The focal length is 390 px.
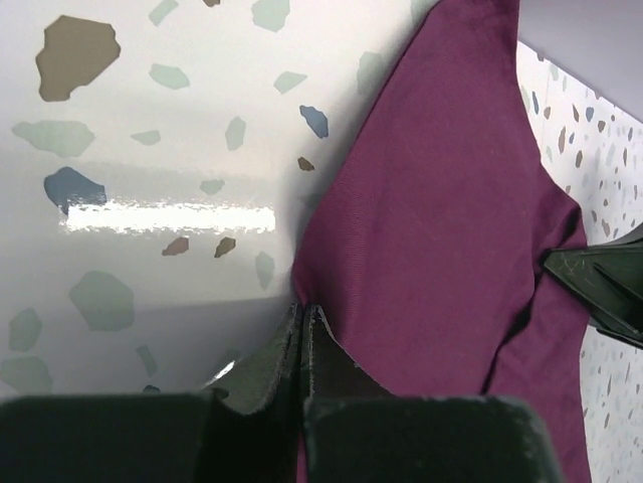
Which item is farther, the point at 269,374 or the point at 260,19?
the point at 260,19

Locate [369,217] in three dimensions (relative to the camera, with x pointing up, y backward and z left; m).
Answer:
(0.011, -0.163, -0.017)

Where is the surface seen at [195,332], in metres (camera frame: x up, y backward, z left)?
(-0.029, -0.129, 0.044)

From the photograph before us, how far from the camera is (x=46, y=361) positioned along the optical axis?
0.341 feet

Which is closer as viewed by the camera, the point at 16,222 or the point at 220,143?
the point at 16,222

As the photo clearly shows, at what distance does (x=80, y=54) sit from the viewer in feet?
0.34

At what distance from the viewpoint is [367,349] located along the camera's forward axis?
17.4cm

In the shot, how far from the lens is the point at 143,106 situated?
113mm

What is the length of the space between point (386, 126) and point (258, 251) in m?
0.08

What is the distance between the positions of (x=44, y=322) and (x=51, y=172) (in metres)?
0.04

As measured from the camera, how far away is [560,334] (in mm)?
284

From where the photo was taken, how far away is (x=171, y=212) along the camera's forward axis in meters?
0.12

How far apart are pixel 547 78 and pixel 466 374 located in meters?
0.21

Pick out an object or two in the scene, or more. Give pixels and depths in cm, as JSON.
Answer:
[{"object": "cloth", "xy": [442, 222], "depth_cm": 20.0}]

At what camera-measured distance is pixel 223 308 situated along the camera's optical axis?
5.29 inches

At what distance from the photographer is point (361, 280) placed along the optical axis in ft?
0.53

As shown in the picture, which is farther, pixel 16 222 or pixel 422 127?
pixel 422 127

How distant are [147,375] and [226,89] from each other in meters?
0.10
